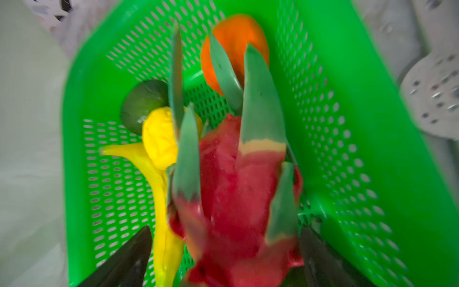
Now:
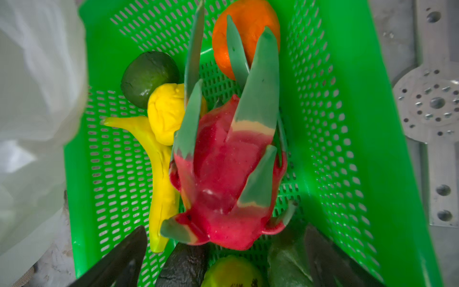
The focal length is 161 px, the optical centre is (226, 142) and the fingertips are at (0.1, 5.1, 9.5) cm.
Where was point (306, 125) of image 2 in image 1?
[309, 134]
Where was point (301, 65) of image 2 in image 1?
[293, 72]
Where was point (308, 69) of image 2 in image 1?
[300, 74]
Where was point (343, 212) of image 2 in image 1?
[365, 233]
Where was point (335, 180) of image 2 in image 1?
[348, 194]
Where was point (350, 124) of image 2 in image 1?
[353, 128]
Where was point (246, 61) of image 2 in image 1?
[236, 77]
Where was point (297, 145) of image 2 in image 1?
[301, 156]
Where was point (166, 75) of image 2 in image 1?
[161, 101]
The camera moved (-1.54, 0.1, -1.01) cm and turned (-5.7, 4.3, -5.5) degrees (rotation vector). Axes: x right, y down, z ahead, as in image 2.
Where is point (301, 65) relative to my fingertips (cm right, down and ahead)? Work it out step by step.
Same point in image 1: (293, 72)
Lens distortion: small
With the camera's turn undone = (293, 72) rotated by (5.7, -4.3, 5.5) degrees = (289, 61)
Parallax in x = 289 - 301 = -12 px
Pixels from centre = 289 - 226 = 63 px
Depth = (focal length · move right - pixels from centre · move ahead) / parallax = (161 · (-1.54) - 63 · (-1.01)) / (-12) = (-247.94 - (-63.63)) / (-12) = -184.31 / (-12) = 15.4 cm
Right of the camera ≈ 7.2 cm
Down from the camera ≈ -6.8 cm
From the fingertips = (right, down, depth) - fingertips = (7.2, -6.8, 15.4) - (0.1, 5.1, 9.5) = (7.1, -11.9, 5.9) cm
Between the fingers? no
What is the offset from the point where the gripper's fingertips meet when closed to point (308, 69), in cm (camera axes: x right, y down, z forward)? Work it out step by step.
Same point in image 1: (300, 74)
Lens distortion: small, but non-square pixels can throw off triangulation
Depth by eye ≈ 13.3 cm
Right of the camera ≈ 6.8 cm
Down from the camera ≈ -5.7 cm
From the fingertips = (right, down, depth) - fingertips = (6.8, -5.7, 13.3) - (0.1, 5.1, 9.5) = (6.7, -10.8, 3.8) cm
Between the fingers? no
